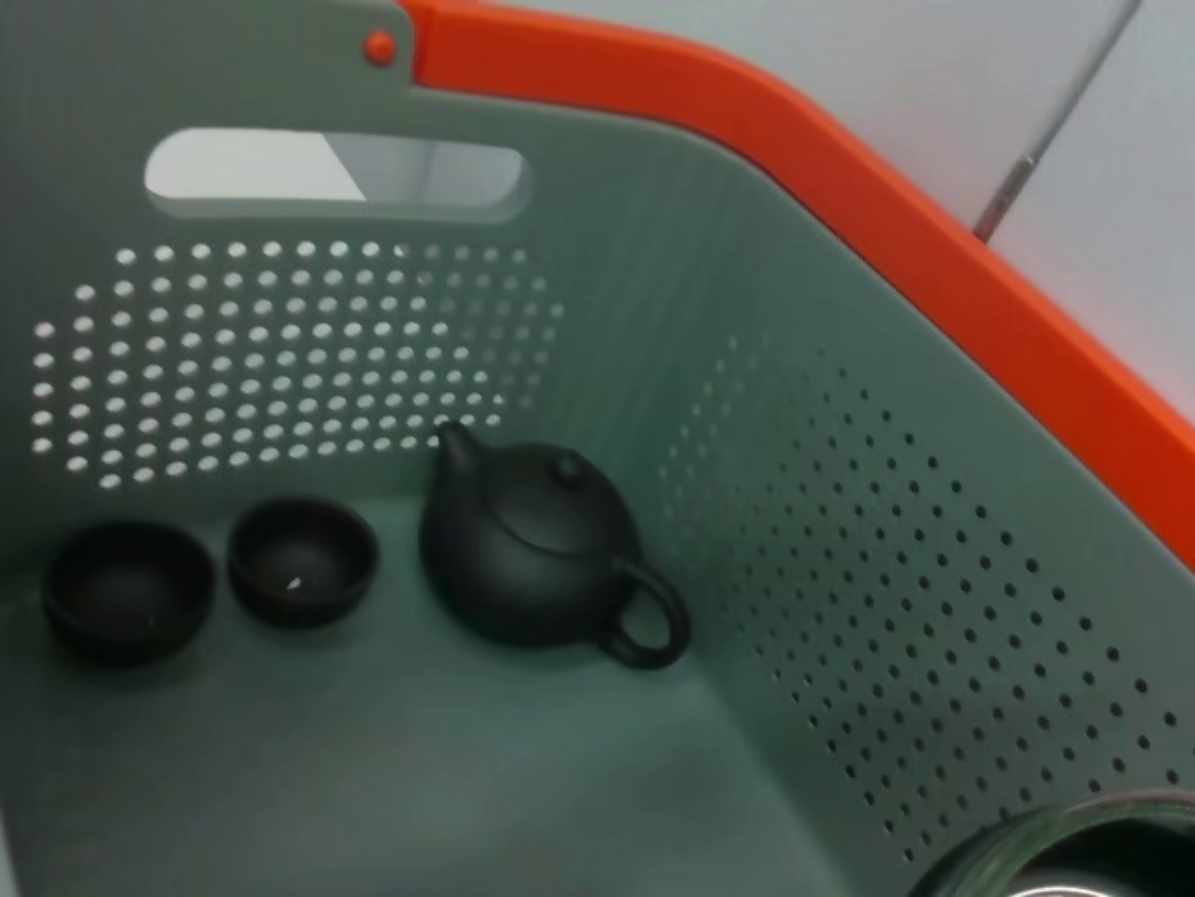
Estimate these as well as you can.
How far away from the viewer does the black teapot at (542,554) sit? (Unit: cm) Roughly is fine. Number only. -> 39
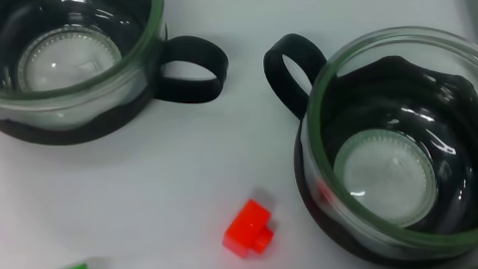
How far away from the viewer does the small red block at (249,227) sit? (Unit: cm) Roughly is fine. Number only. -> 21
